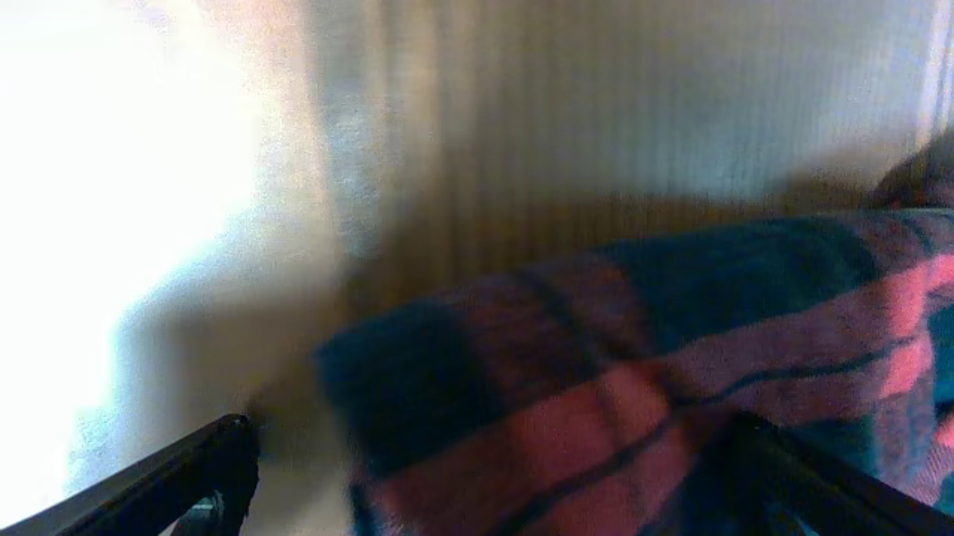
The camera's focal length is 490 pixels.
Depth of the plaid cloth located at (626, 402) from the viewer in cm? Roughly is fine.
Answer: Around 8 centimetres.
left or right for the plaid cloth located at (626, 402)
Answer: Right.
